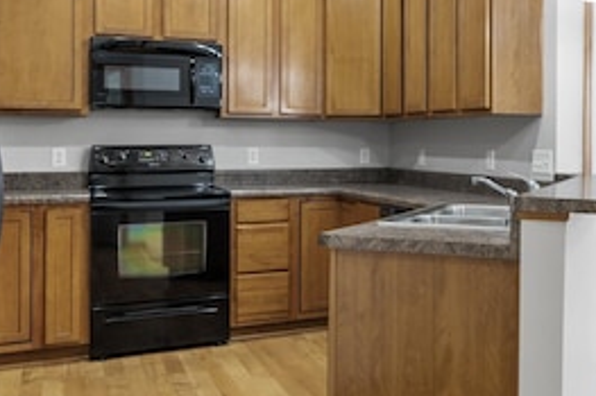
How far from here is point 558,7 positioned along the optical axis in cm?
338

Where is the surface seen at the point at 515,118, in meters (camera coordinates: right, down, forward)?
(1.20, -0.44, 3.79)

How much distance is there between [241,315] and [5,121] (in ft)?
6.10

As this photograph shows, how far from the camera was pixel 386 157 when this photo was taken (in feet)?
18.1

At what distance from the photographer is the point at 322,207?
4.76 m

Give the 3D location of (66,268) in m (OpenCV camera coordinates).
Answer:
(-1.25, 0.38, 4.35)

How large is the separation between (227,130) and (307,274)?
47.0 inches

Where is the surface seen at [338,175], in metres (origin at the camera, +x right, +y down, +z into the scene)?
(0.33, -0.18, 5.41)

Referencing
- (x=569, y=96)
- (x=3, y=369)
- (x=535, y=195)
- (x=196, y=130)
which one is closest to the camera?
(x=535, y=195)

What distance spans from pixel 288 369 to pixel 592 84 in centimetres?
222

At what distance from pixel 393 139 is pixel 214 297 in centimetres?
187

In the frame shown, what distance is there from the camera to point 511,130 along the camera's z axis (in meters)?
3.85

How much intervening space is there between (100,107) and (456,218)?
100 inches

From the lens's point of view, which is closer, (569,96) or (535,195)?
(535,195)

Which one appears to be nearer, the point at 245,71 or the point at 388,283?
the point at 388,283

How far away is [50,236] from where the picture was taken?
170 inches

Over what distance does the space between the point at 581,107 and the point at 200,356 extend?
258 centimetres

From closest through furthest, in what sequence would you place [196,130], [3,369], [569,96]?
1. [569,96]
2. [3,369]
3. [196,130]

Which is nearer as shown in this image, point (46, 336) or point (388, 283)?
point (388, 283)

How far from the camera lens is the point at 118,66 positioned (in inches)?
179

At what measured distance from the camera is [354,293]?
7.31 feet

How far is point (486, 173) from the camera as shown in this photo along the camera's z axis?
4130 millimetres

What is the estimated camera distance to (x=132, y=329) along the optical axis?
14.5 feet
